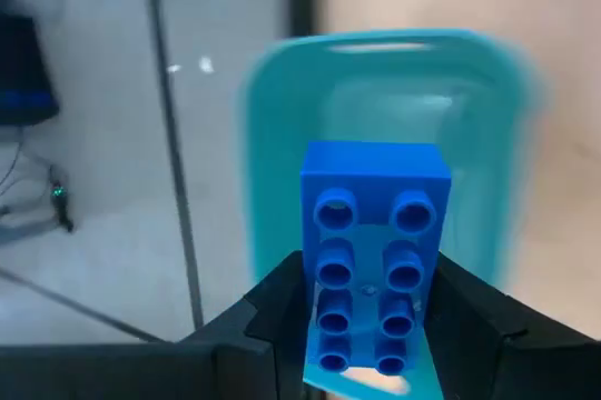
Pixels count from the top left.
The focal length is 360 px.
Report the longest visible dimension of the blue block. 6.1 centimeters
